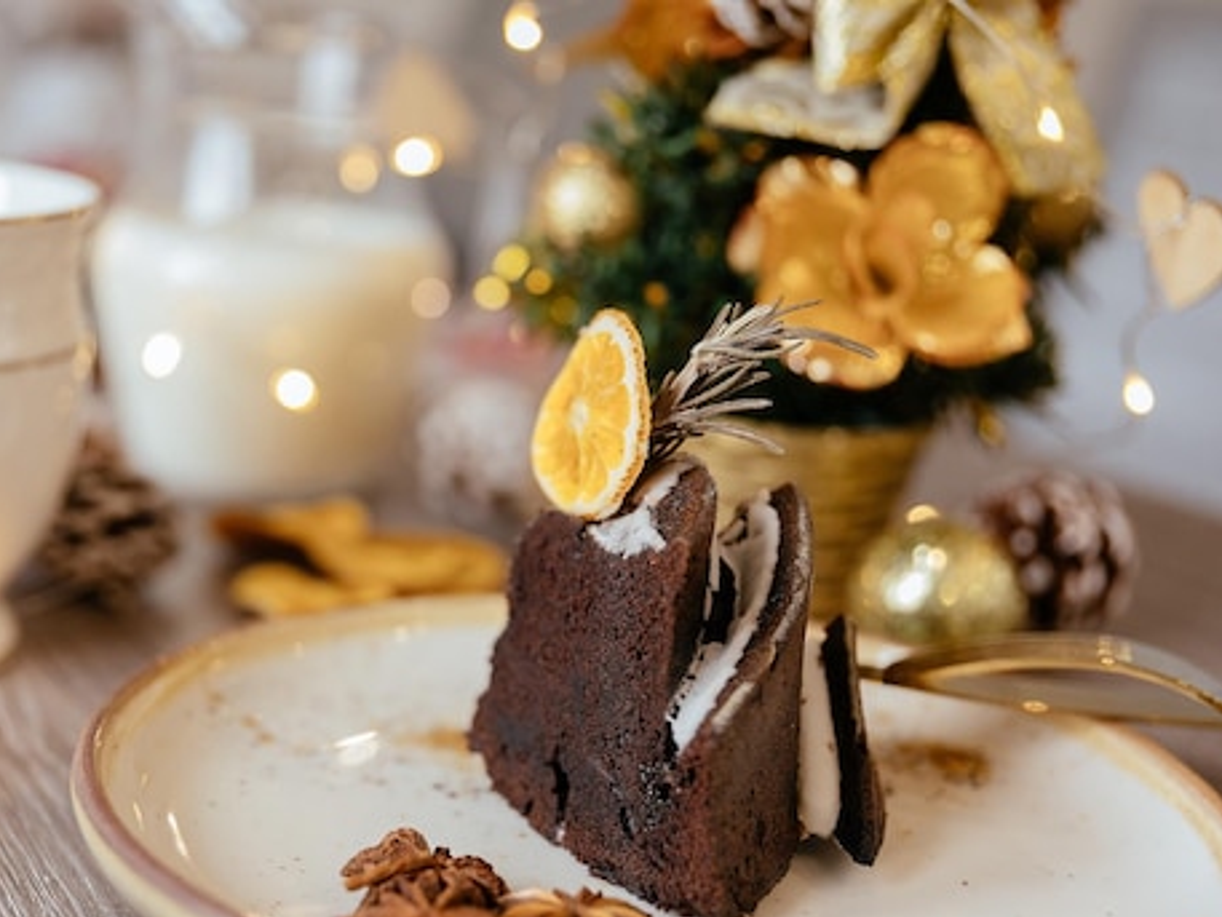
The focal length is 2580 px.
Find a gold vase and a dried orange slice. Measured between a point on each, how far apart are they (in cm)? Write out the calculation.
Gold vase: at (827, 487), depth ≈ 63.9 cm
Dried orange slice: at (594, 421), depth ≈ 50.3 cm
Gap in the image plane ≈ 6.9 cm
Depth gap = 63.9 - 50.3 = 13.6 cm
Total distance = √(gap in the image plane² + depth gap²) = √(6.9² + 13.6²) = 15.3 cm
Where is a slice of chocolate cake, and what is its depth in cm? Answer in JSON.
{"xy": [672, 650], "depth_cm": 48.3}
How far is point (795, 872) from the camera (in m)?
0.495
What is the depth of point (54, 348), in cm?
58.4
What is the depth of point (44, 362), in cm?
58.1
